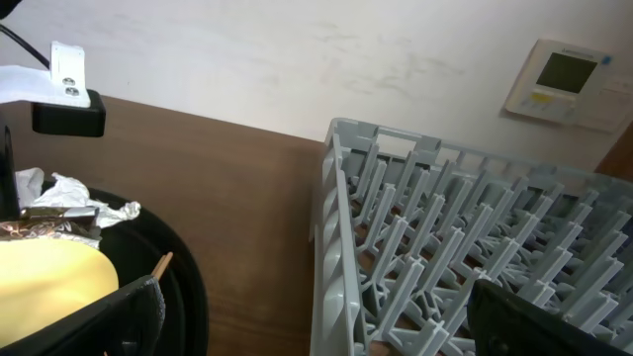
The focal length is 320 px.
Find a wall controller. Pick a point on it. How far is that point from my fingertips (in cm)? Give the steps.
Where the fingertips would meet: pixel (313, 294), depth ≈ 9.5 cm
Wall controller: pixel (568, 92), depth ≈ 55.2 cm
Forward = object depth − fingertip depth = 55.2 − 9.5 = 45.7 cm
Right of the fingertips ≈ 44.3 cm
Down from the fingertips ≈ -18.2 cm
Total distance = √(forward² + right² + down²) = √(45.7² + 44.3² + (-18.2)²) = 66.2 cm
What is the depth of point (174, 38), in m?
0.544
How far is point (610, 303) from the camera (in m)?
0.283
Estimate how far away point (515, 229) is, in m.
0.351
